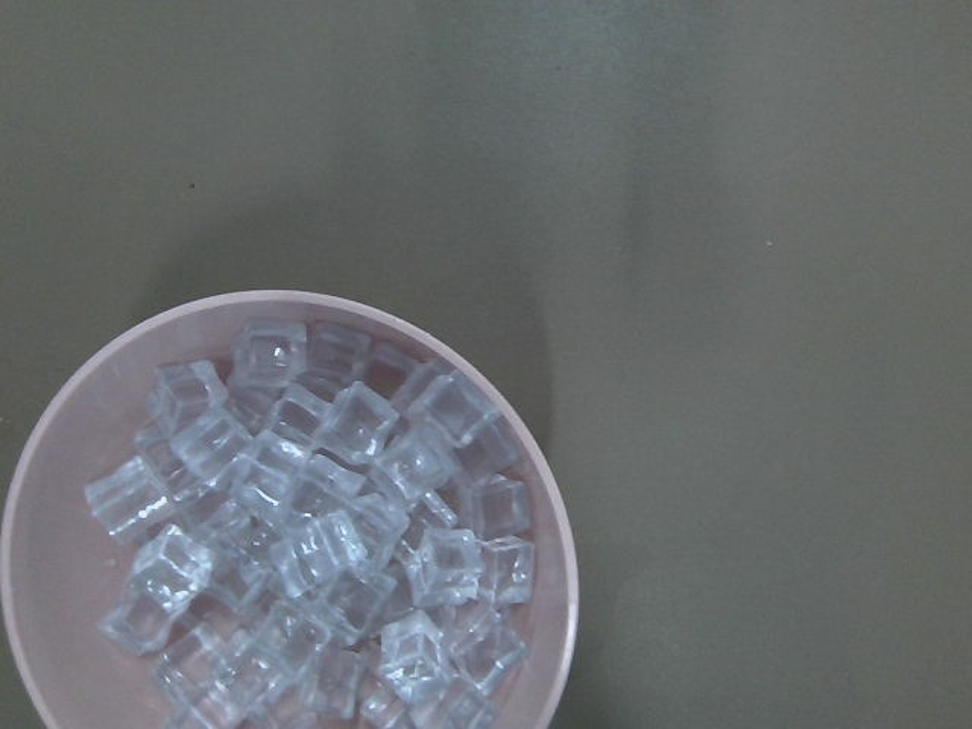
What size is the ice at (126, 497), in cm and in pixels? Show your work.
Real span ≈ 2.6 cm
Edges: (112, 473), (146, 529)
Span in pixels = √((146 - 112)² + (529 - 473)²) = 66 px
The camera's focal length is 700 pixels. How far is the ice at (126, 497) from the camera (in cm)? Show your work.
Distance = focal length · real span / span in pixels = 700 · 2.6 / 66 = 27.6 cm
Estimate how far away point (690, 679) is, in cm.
32.6
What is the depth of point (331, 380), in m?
0.273
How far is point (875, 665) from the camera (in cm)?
32.0
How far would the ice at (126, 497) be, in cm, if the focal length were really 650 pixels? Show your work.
Distance = focal length · real span / span in pixels = 650 · 2.6 / 66 = 25.6 cm
